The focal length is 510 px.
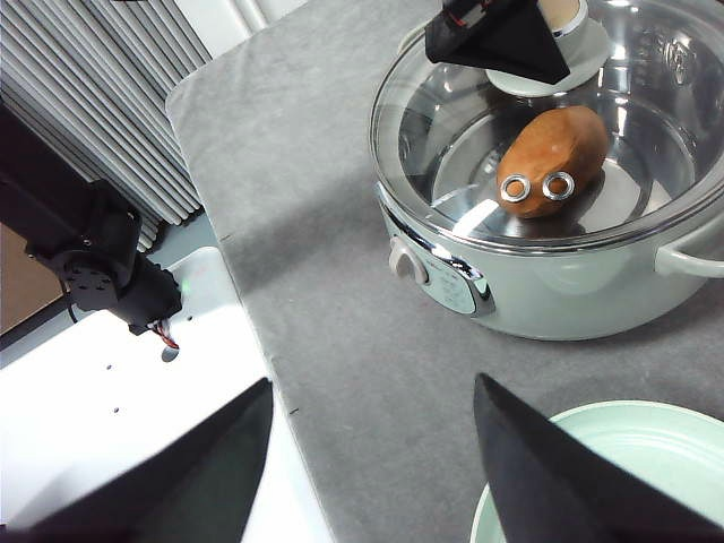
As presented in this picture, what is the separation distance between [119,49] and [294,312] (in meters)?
1.200

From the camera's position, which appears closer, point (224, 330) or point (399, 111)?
point (399, 111)

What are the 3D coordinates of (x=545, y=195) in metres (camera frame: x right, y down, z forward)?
(0.119, -0.051, 0.352)

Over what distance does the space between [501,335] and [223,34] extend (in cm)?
132.6

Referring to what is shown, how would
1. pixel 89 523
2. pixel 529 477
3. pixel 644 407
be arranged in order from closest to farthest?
pixel 89 523 < pixel 529 477 < pixel 644 407

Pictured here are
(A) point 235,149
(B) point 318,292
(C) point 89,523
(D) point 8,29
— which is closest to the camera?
(C) point 89,523

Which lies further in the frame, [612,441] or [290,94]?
[290,94]

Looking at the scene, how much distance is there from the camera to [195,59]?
142.8cm

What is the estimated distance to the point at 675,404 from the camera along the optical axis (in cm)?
34.0

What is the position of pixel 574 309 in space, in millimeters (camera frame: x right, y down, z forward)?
(125, 24, 318)

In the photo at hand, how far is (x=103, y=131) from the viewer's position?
57.90 inches

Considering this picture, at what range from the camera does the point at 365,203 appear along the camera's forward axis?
0.517 meters

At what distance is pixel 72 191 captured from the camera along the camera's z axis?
1.374 ft

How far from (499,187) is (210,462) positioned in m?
0.319

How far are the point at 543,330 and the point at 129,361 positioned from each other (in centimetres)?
39.6

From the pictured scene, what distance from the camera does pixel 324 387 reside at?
429mm

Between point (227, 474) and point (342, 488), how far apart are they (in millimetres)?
316

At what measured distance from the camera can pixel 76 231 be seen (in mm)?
410

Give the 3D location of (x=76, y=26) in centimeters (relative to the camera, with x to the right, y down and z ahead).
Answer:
(-72.0, -59.4, 124.8)

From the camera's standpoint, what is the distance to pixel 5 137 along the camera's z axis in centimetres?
36.1

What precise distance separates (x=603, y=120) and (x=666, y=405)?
0.722ft

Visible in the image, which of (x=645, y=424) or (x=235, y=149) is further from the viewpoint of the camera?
(x=235, y=149)

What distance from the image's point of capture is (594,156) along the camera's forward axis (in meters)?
0.363
